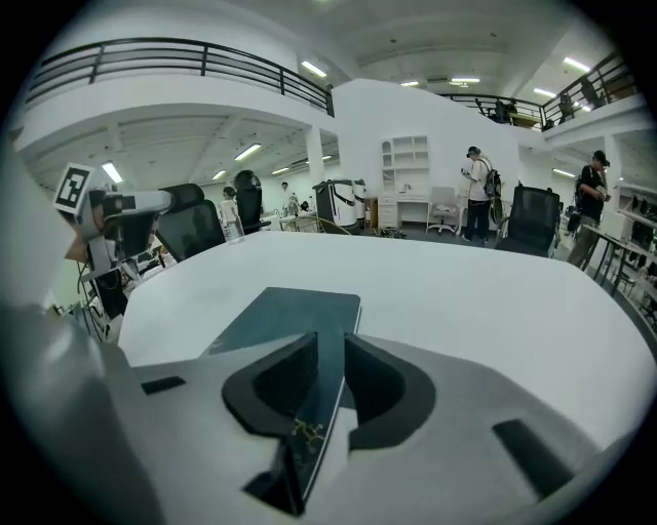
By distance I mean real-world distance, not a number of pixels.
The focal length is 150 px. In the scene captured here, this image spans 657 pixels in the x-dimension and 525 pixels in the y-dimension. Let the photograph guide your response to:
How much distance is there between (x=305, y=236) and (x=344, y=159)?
12.452 feet

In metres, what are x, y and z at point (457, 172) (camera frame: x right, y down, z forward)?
(2.485, -1.634, 2.257)

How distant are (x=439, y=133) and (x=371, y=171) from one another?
5.411ft

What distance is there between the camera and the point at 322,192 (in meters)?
2.718

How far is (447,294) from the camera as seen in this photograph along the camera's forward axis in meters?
0.174

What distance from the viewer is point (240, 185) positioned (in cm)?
103.5

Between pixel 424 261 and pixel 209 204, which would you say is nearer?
pixel 424 261

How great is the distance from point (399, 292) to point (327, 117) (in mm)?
4303

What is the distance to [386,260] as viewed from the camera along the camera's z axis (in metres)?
0.283

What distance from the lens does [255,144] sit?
2.944 m

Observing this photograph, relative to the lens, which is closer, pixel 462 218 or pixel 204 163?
pixel 462 218

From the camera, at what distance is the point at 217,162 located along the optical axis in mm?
3773

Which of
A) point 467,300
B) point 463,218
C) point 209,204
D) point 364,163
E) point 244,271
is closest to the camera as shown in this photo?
point 467,300

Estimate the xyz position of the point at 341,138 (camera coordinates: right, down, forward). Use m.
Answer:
(0.303, -2.942, 3.289)

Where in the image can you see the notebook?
(284, 313)

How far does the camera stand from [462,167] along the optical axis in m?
2.034

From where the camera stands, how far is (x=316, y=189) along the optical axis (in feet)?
9.025

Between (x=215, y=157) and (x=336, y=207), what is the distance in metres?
3.984
